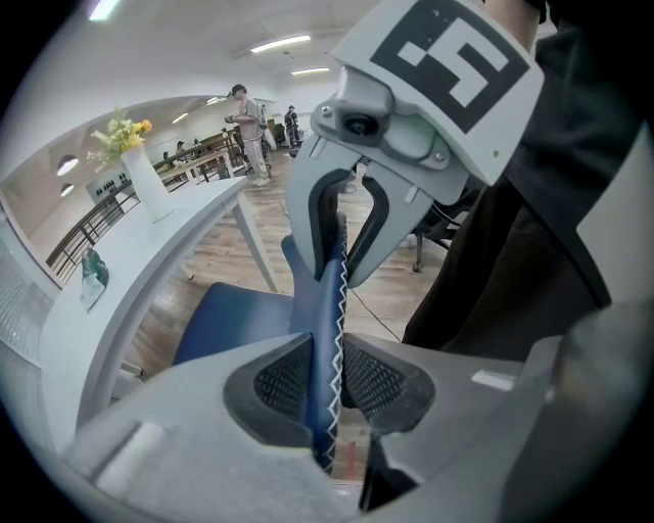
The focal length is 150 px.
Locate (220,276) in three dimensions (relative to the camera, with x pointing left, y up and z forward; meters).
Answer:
(0.890, -0.142, 1.153)

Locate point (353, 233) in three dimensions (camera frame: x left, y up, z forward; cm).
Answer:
(-27.5, 26.0, 148.7)

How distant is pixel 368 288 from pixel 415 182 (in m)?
1.009

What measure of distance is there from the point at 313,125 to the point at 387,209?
0.074 meters

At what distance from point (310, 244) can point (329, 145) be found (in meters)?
0.072

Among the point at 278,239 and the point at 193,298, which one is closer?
the point at 193,298

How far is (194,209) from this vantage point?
1.132ft

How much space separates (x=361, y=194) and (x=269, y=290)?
1767mm

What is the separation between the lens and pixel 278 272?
3.894 ft

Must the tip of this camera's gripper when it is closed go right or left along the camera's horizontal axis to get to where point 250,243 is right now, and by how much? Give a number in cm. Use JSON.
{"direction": "left", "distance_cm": 35.7}

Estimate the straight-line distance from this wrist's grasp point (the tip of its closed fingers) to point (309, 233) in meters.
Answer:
0.077

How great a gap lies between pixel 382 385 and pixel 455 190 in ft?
0.387

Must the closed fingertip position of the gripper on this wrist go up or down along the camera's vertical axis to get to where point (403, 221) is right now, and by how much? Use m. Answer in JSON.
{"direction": "up", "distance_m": 0.079}

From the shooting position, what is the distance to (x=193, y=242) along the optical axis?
348mm

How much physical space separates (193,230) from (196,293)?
41.64 inches

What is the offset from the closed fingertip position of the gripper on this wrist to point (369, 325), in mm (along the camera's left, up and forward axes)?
(-256, -340, 748)

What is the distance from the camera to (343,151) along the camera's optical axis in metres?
0.084

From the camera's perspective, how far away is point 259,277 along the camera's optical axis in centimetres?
114.0

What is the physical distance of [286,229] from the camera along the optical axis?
5.126 feet

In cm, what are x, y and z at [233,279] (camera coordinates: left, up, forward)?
(73.9, -15.9, 112.7)

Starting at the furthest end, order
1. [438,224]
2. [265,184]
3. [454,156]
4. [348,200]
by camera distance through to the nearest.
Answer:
[265,184] > [348,200] > [438,224] > [454,156]

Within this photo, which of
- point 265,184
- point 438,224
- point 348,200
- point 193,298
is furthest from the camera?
point 265,184

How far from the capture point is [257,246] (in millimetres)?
696

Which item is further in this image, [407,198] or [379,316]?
[379,316]

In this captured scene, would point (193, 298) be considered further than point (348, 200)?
No

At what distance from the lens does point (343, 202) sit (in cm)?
189.5

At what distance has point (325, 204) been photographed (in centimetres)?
12.1
